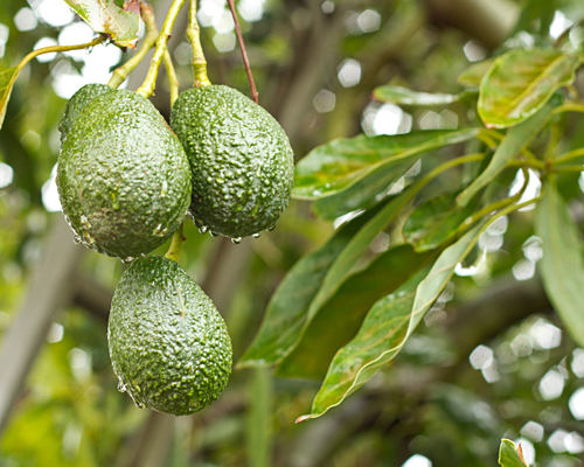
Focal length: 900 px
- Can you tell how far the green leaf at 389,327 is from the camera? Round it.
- 58 cm
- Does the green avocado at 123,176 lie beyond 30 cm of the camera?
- yep
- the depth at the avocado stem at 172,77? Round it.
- 51 cm
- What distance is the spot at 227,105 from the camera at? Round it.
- 50 cm
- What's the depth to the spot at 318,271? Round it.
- 74 cm
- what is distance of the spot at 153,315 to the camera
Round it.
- 47 cm
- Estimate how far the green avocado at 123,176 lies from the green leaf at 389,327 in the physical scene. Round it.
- 22 cm
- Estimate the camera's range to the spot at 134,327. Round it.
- 47 cm
